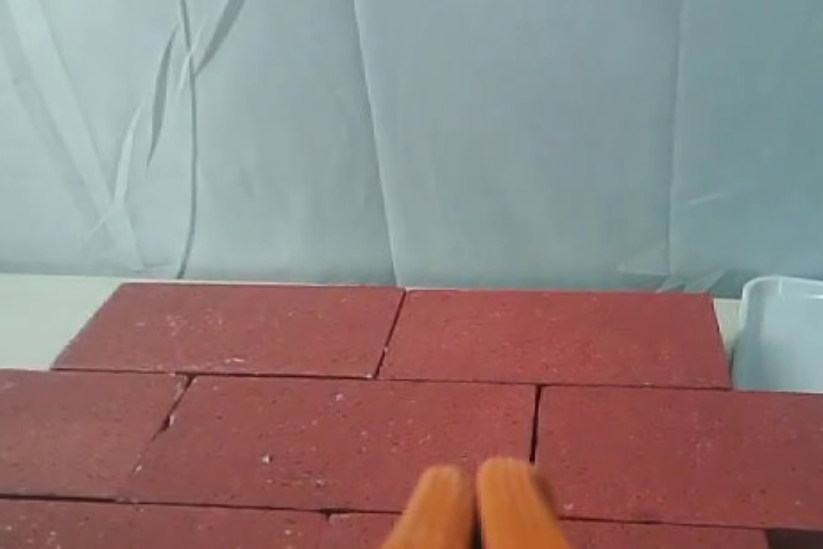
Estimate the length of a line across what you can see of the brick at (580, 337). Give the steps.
Actual size ~ 23.4 cm
Opposite edges: (395, 333), (720, 341)
Size in the image = sqrt((720 - 395)**2 + (341 - 333)**2) = 325 px
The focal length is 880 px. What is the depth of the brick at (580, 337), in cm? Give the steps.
Depth = focal length * actual size / size in the image = 880 * 23.4 / 325 = 63.4 cm
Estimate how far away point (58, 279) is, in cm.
85.4
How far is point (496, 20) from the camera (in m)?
0.687
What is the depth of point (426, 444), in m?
0.544
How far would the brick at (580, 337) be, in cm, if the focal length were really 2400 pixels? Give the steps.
Depth = focal length * actual size / size in the image = 2400 * 23.4 / 325 = 172.8 cm
